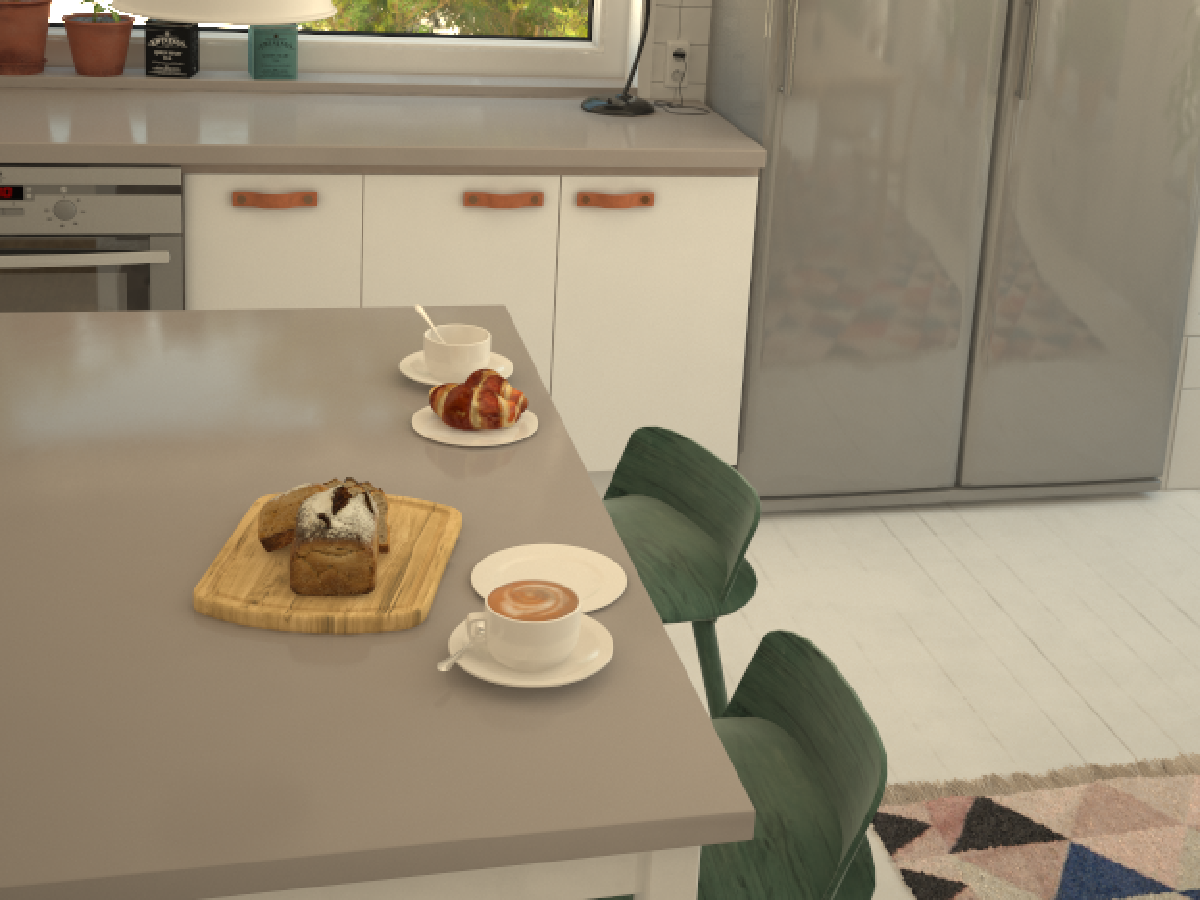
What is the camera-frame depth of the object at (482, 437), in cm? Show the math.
Edges: (411, 425), (537, 428)
Real size across the line of sight ~ 16.7 cm
Apparent size = sqrt((537 - 411)**2 + (428 - 425)**2) = 126 px
Focal length ~ 1710 px
Depth = focal length * real size / apparent size = 1710 * 16.7 / 126 = 226.6 cm
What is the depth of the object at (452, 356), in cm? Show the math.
Edges: (423, 350), (490, 350)
Real size across the line of sight ~ 9.5 cm
Apparent size = 490 - 423 = 67 px
Depth = focal length * real size / apparent size = 1710 * 9.5 / 67 = 242.5 cm
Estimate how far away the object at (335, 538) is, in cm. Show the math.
Edges: (335, 484), (335, 595)
Real size across the line of sight ~ 11.5 cm
Apparent size = 595 - 484 = 111 px
Depth = focal length * real size / apparent size = 1710 * 11.5 / 111 = 177.2 cm
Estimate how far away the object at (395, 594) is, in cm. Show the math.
Edges: (208, 566), (446, 566)
Real size across the line of sight ~ 25.6 cm
Apparent size = 446 - 208 = 238 px
Depth = focal length * real size / apparent size = 1710 * 25.6 / 238 = 183.9 cm
